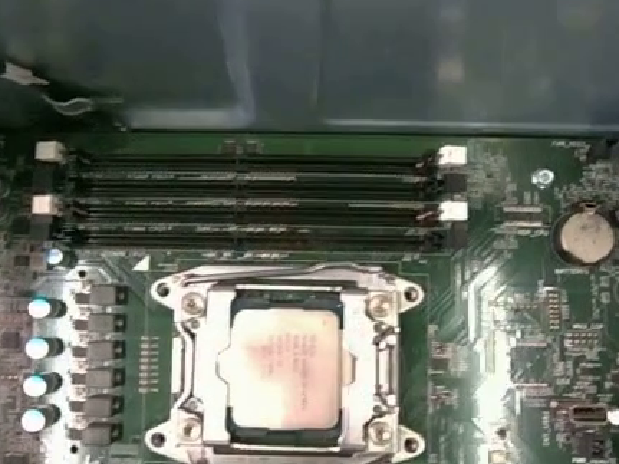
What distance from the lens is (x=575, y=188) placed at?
229 mm

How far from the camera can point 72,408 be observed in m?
0.204

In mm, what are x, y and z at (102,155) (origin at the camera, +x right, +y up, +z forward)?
(-80, 30, 220)

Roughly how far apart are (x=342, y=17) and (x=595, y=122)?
0.124 m

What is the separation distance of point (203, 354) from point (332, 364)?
0.047 meters

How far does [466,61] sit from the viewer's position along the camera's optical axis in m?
0.175

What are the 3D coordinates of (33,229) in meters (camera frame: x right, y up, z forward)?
(-0.099, 0.001, 0.200)

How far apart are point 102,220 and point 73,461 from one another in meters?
0.091

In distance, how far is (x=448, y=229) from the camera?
21.0cm

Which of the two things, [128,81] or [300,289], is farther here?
[300,289]

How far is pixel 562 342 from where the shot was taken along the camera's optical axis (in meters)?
0.218

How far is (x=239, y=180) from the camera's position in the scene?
22.1 centimetres

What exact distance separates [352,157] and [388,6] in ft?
0.269

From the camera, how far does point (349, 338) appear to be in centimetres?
20.8

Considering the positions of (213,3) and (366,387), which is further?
(366,387)

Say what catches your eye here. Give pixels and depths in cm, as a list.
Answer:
- green motherboard (512, 341): 21.7 cm
- cpu (285, 362): 20.4 cm

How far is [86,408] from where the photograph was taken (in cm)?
19.9
